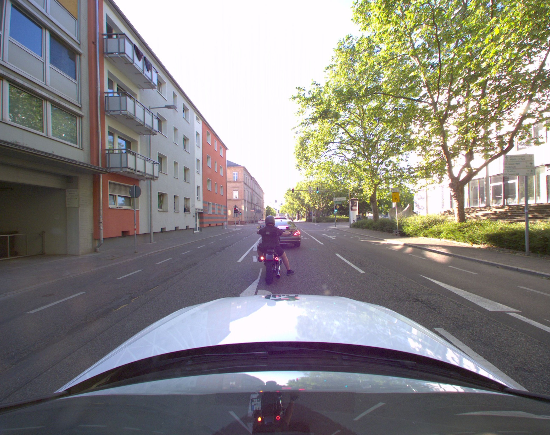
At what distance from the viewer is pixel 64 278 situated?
592cm

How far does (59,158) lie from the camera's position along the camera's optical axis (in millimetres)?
7211

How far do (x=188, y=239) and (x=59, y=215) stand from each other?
728 centimetres

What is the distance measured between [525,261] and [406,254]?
319cm

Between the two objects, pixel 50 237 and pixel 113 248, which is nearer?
pixel 50 237

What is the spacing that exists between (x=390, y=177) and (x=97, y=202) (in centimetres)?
2281

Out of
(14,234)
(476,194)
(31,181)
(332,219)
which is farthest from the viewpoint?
(332,219)

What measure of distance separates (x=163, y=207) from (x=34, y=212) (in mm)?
6660

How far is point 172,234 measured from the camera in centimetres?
1623

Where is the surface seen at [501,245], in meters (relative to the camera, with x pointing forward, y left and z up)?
(8.35, -9.05, -1.18)

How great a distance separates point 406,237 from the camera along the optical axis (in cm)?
1359

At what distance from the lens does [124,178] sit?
11.2 m

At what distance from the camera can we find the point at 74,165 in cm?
778

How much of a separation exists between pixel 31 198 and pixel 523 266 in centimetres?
1835

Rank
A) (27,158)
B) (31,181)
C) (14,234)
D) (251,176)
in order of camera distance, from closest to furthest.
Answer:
(27,158) < (31,181) < (14,234) < (251,176)

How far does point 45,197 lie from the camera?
907 centimetres

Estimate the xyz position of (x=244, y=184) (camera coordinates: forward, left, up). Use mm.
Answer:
(49863, 8382, 7516)

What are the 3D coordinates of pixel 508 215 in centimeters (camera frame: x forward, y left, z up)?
(1448, -1618, 3)

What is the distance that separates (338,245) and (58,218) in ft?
42.7

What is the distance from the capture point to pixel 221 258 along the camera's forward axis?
8214 mm

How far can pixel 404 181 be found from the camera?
23.1m

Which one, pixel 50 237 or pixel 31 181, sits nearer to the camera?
pixel 31 181
